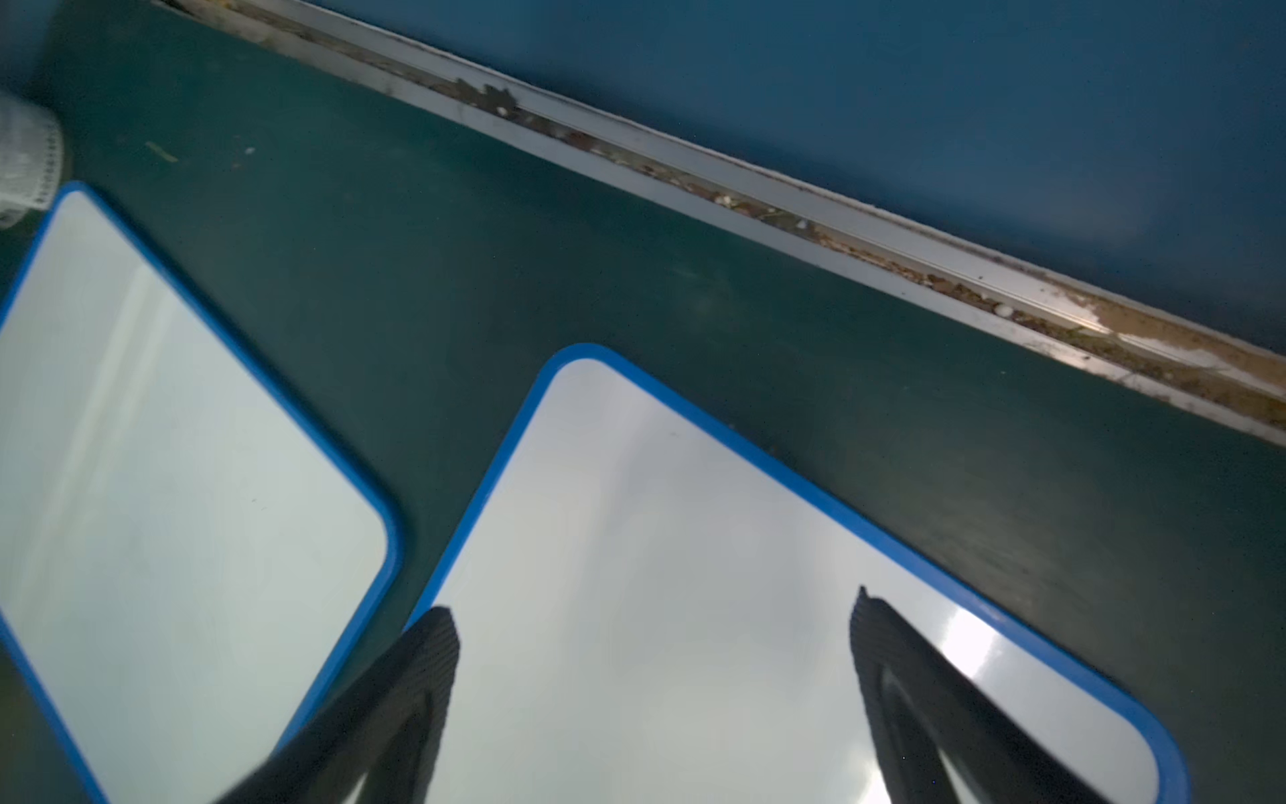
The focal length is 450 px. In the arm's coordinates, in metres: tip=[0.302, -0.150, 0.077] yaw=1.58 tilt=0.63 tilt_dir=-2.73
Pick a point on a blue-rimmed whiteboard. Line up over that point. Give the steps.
Blue-rimmed whiteboard: at (650, 576)
Going straight down, the gripper lands at: (697, 555)
Gap right in the picture ≈ -0.017 m
Gap up in the picture ≈ -0.008 m
Picture right, in the arm's axes = (cos(yaw), sin(yaw)) = (cos(1.58), sin(1.58)) = (-0.009, 1.000)
Picture up, in the arm's axes = (-sin(yaw), cos(yaw)) = (-1.000, -0.009)
Move = gap right × picture right + gap up × picture up = -0.017 × (-0.009, 1.000) + (-0.008) × (-1.000, -0.009) = (0.008, -0.017) m
Target = tip + move = (0.302, -0.150) + (0.008, -0.017) = (0.310, -0.167) m
Distance to move = √(0.008² + (-0.017)²) = 0.019 m
Lined up to begin with (within 0.02 m)? 0.019 < 0.02, so yes
